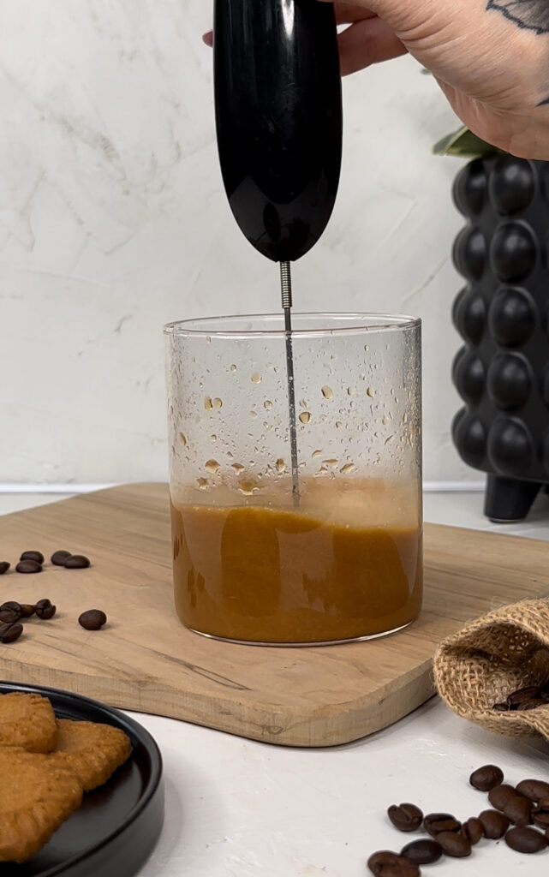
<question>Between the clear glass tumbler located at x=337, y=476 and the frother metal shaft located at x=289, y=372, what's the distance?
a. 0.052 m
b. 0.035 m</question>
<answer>b</answer>
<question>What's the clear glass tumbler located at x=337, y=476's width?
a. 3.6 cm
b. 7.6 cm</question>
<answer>b</answer>
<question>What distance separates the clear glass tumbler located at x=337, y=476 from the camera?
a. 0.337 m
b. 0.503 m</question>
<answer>b</answer>
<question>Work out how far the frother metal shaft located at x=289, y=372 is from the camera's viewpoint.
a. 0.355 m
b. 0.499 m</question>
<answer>b</answer>
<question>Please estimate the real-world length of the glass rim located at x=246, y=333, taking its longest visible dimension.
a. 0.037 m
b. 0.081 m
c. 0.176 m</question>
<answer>b</answer>
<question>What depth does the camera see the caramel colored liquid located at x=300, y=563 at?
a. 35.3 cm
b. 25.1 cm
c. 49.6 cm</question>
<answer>c</answer>
